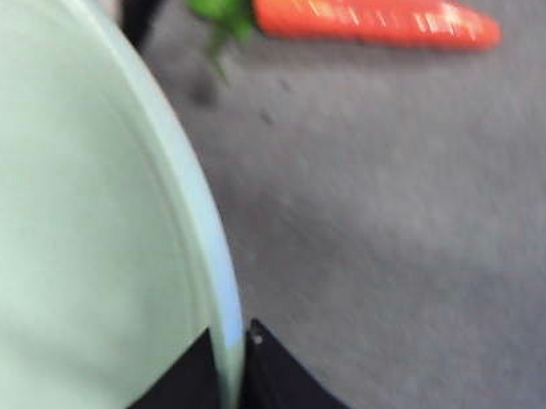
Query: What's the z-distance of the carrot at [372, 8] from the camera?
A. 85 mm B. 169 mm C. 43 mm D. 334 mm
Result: D.
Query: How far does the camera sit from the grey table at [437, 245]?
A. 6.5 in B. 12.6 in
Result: B.
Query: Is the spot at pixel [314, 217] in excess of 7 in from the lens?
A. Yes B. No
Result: A.
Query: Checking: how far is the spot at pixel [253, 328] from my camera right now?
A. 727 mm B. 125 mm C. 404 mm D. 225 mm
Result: B.
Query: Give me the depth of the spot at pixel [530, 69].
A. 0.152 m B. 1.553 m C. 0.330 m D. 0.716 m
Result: C.
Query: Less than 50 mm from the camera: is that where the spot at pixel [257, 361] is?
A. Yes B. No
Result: B.
